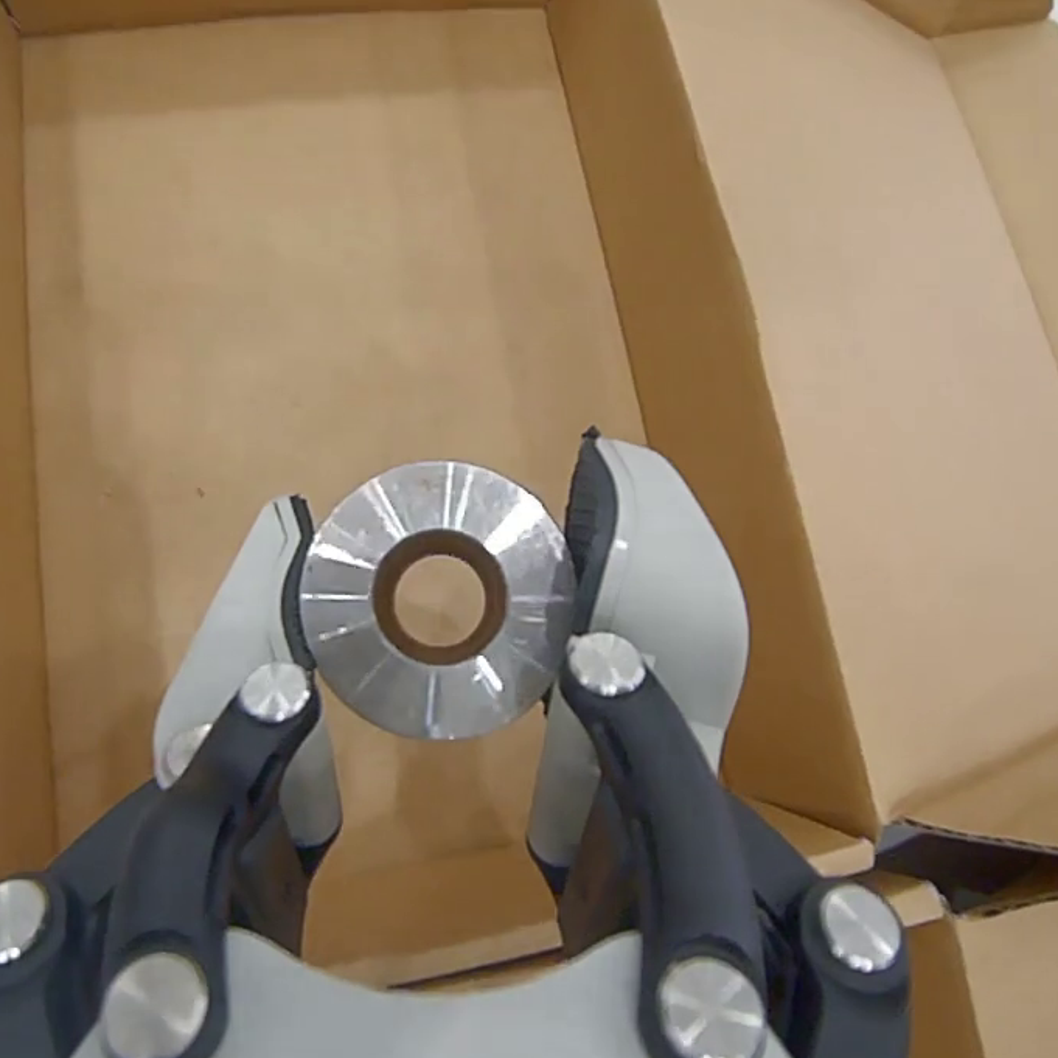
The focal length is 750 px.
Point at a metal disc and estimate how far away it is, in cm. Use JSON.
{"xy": [468, 687], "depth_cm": 10.8}
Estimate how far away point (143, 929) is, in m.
0.063
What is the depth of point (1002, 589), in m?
0.230
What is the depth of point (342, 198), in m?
0.269
